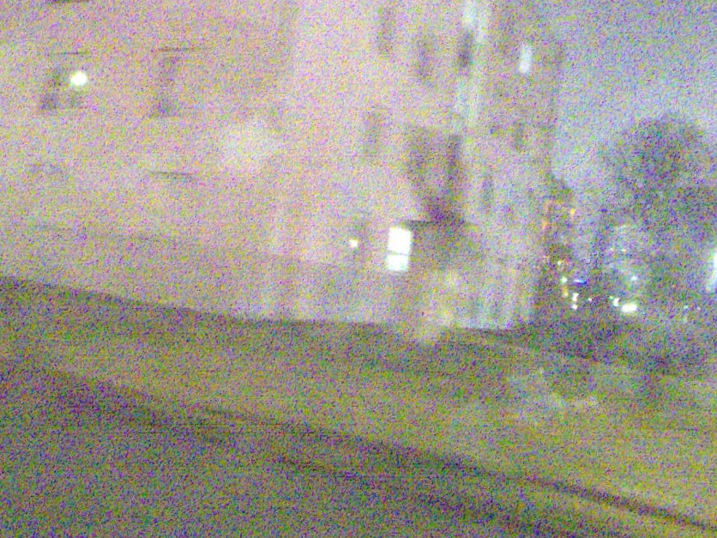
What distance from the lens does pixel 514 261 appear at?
34970 mm

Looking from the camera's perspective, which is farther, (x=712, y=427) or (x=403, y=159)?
(x=403, y=159)

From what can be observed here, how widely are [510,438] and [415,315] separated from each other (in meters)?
9.56

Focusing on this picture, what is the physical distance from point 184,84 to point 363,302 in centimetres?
743

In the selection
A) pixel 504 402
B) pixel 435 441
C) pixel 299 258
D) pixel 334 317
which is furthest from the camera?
pixel 334 317

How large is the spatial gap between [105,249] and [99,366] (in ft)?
35.8

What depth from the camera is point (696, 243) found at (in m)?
71.2

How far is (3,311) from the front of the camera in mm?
13272

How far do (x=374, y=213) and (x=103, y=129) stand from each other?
24.3ft

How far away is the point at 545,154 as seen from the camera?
37568mm

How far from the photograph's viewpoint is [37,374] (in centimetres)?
786

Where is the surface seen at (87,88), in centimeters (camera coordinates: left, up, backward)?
(650, 417, -1962)

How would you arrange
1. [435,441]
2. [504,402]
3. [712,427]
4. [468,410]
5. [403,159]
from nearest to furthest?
[435,441]
[468,410]
[504,402]
[712,427]
[403,159]

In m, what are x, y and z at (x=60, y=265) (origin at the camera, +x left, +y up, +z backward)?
(7.17, 0.07, -19.59)

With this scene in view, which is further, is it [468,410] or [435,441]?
[468,410]

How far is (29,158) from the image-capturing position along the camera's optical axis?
20338mm

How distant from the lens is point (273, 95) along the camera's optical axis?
17.5 meters

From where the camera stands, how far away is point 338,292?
21148mm

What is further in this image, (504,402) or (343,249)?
(343,249)

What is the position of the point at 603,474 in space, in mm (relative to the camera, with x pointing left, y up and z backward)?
(-1953, -1605, -7242)

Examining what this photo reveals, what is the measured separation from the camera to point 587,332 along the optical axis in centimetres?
2390

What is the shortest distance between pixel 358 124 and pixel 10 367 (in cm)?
1436

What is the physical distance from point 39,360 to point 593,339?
1795 cm
